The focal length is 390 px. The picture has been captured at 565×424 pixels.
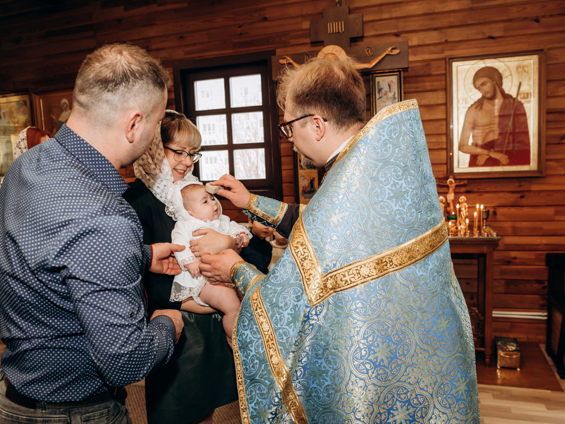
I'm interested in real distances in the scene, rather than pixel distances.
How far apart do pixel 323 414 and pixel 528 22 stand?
395 cm

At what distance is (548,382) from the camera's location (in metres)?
3.17

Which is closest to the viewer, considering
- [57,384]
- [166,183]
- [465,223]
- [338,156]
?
[57,384]

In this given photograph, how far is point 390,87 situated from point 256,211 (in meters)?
2.44

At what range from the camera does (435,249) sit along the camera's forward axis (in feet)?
4.17

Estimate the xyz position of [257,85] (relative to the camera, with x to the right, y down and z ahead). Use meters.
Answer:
(-0.29, -1.42, 4.39)

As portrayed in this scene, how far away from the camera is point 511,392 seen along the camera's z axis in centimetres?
307

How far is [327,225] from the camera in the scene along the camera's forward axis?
1157 mm

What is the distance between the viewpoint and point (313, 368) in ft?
3.73

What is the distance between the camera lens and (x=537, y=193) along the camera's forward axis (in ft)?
12.2

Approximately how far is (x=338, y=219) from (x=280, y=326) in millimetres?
360

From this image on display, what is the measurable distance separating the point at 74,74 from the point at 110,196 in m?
4.71

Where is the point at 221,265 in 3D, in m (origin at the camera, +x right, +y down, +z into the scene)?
(-0.23, 0.20, 1.48)

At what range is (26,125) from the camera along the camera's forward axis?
5033mm

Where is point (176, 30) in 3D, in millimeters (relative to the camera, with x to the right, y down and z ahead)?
(-1208, -2065, 4433)

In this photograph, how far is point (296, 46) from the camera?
162 inches

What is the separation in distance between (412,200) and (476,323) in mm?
2888

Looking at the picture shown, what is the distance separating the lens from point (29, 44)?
501 cm

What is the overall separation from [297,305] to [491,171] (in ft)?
10.8

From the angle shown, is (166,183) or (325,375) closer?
(325,375)

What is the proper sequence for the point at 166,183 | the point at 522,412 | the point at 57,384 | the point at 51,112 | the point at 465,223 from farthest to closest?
the point at 51,112 > the point at 465,223 > the point at 522,412 > the point at 166,183 > the point at 57,384

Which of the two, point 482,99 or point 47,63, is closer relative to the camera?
point 482,99
